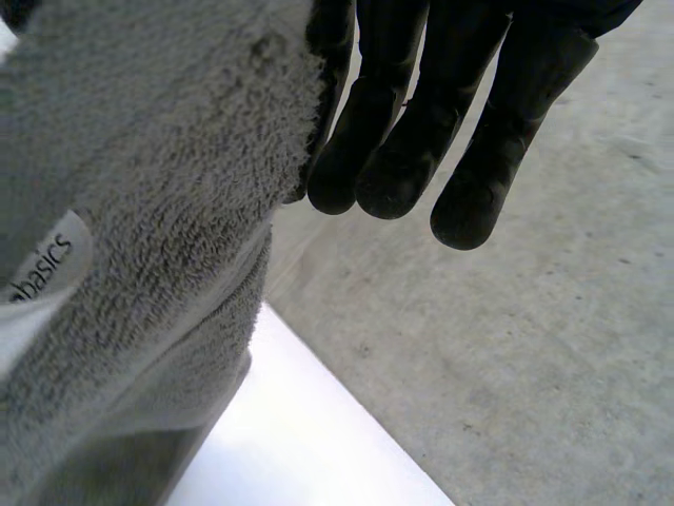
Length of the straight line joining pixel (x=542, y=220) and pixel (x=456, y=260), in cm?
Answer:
about 14.0 centimeters
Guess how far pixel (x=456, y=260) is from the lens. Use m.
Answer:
about 0.668 meters
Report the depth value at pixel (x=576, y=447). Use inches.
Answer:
about 23.4 inches
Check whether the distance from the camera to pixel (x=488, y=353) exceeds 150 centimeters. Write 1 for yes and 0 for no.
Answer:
0
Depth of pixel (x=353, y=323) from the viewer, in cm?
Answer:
about 73.4 centimeters
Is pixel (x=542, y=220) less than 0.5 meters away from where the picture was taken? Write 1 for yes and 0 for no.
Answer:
0
